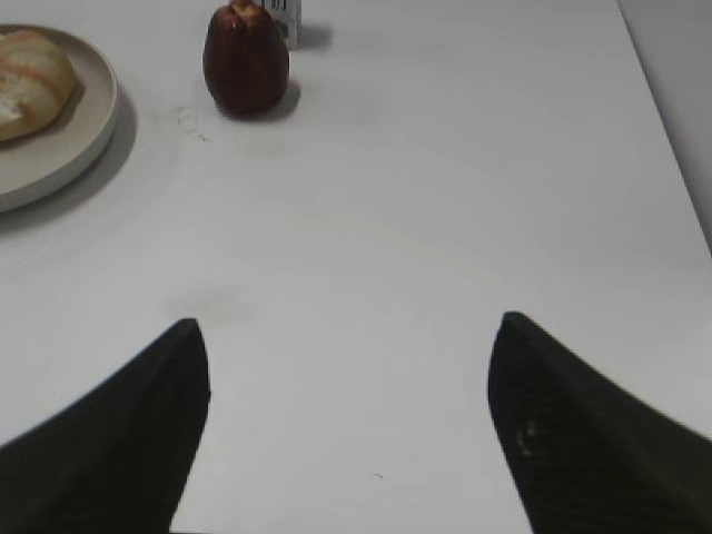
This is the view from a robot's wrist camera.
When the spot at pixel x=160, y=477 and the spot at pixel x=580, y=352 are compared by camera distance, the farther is the spot at pixel x=580, y=352.
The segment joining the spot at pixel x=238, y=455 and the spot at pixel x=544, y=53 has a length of 49.4cm.
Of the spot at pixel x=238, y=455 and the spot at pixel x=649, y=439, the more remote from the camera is the spot at pixel x=238, y=455.
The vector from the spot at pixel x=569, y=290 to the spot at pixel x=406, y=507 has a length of 19.2cm.
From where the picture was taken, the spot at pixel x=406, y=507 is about 30.7cm away.
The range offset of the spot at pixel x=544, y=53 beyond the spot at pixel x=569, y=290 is 18.2cm.
